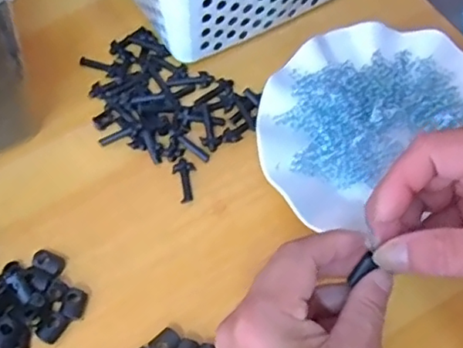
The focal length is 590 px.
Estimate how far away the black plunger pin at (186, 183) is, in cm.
42.2
